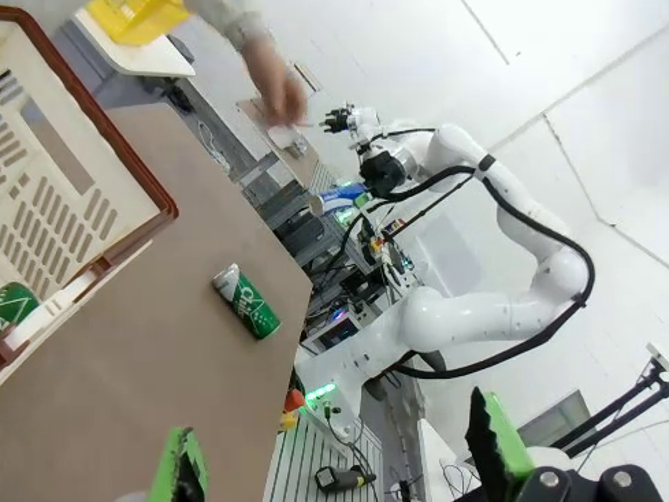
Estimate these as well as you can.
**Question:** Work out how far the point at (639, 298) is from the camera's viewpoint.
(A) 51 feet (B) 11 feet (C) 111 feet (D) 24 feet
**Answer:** B

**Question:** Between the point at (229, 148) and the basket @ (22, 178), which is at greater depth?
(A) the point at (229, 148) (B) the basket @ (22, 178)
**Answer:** A

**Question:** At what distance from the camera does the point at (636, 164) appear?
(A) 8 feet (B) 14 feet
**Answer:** B

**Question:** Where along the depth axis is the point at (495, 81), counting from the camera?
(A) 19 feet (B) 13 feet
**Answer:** B

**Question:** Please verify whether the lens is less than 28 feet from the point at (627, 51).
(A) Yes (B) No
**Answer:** A

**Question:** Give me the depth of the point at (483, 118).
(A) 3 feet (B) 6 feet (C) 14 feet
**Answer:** C

